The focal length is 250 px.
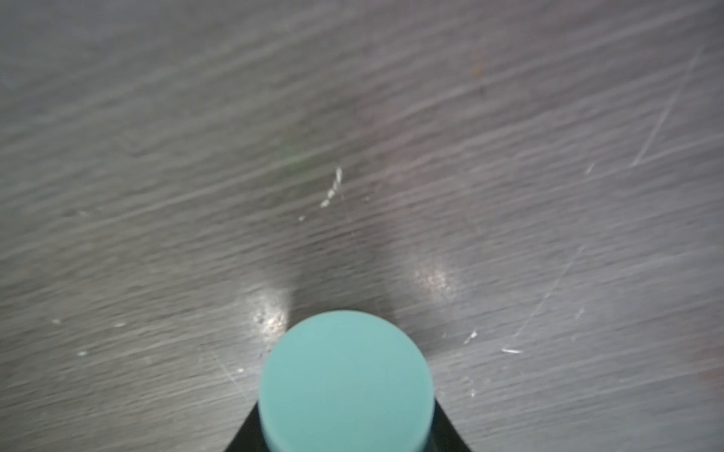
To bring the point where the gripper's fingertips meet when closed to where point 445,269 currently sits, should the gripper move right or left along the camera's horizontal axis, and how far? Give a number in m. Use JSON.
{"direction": "right", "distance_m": 0.031}

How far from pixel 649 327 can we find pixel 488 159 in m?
0.092

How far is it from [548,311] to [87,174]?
0.512 ft

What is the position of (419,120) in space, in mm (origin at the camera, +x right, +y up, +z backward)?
(18, 27, -70)

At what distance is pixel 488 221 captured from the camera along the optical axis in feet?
0.262

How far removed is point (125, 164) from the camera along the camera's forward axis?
73mm

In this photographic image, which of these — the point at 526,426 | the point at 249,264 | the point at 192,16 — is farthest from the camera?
the point at 526,426

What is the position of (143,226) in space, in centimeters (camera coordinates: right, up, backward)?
(-6.6, 0.0, -8.0)

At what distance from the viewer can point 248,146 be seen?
0.236 ft

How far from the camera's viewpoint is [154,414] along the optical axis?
10.8 centimetres

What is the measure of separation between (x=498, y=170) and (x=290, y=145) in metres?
0.061

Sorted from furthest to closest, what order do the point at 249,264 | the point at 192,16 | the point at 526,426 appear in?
the point at 526,426 > the point at 249,264 > the point at 192,16

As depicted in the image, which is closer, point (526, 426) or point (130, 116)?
point (130, 116)

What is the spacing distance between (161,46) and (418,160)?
2.84 inches

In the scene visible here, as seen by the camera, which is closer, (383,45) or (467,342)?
(383,45)

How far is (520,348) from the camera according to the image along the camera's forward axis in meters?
0.097

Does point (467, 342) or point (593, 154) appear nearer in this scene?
point (593, 154)

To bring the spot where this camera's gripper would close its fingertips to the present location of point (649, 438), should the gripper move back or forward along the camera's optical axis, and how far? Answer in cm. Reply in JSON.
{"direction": "forward", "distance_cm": 2.0}

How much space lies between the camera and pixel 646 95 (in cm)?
6.8

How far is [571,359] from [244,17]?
0.502 feet

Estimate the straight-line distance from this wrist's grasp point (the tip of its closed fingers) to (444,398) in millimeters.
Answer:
42

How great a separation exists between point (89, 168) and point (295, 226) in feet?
0.200

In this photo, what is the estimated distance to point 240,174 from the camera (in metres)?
0.075

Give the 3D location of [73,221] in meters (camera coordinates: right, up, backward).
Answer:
(-0.087, 0.002, -0.079)

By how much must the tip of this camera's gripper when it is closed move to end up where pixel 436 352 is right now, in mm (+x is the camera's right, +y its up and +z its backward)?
(31, 5, -2)

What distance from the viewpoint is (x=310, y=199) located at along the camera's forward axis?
3.04 inches

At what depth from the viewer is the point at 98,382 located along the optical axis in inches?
3.99
